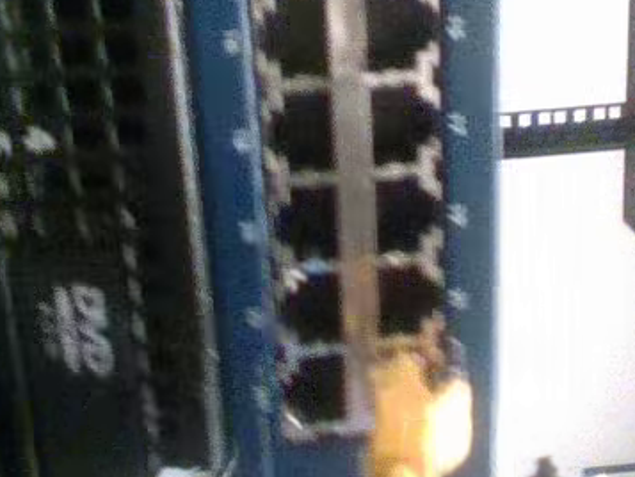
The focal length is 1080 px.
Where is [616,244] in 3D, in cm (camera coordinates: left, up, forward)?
(-72.3, -1.5, 258.8)

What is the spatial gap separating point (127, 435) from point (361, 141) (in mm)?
54

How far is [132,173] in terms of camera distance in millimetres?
145

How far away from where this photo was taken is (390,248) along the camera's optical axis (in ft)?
0.530

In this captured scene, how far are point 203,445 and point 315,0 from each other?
0.217ft

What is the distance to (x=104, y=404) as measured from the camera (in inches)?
6.11

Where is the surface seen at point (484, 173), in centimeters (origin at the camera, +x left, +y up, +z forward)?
(-2.5, 1.0, 15.8)

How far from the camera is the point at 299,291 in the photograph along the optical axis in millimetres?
163

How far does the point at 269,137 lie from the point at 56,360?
43 mm

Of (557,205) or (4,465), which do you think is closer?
(4,465)

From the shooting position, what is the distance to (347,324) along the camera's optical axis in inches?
6.51

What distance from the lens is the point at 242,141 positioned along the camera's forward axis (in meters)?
0.152

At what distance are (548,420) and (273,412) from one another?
264.7cm

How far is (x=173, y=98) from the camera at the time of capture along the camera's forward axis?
0.468 feet

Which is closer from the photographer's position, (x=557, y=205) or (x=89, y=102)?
(x=89, y=102)

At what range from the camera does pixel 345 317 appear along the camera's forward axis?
16.5cm

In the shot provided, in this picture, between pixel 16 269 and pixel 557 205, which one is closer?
pixel 16 269

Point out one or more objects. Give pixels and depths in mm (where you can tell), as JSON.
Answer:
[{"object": "cable", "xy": [404, 435]}, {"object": "blue switch", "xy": [338, 185], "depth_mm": 157}]
